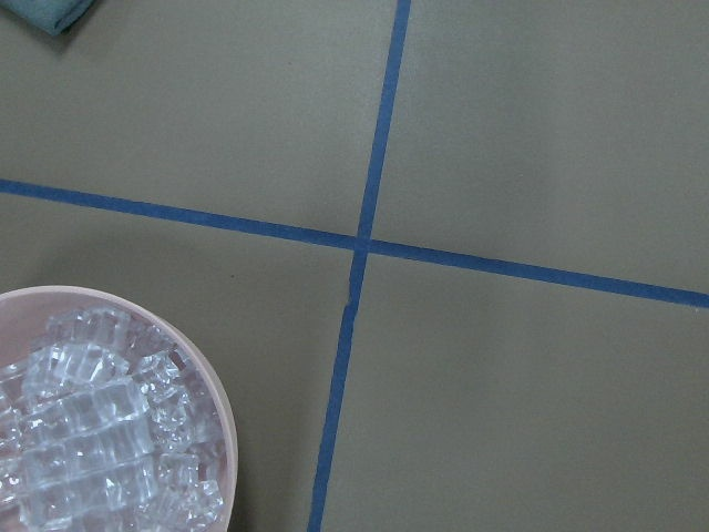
In camera coordinates, the point at column 349, row 256 has a depth of 0.373 m.
In camera coordinates, the point at column 394, row 369 has a depth of 0.366 m.
In camera coordinates, the point at column 431, row 259 has a depth of 0.372 m.
In camera coordinates, the point at column 50, row 109 has a depth of 0.388 m.
In camera coordinates, the point at column 567, row 108 has a depth of 0.377 m.
In camera coordinates, the point at column 494, row 98 has a depth of 0.379 m.
The point at column 130, row 144 has a depth from the camera of 0.384 m.
Measured point to point, the point at column 349, row 256 and the point at column 394, row 369 are 0.088 m apart.
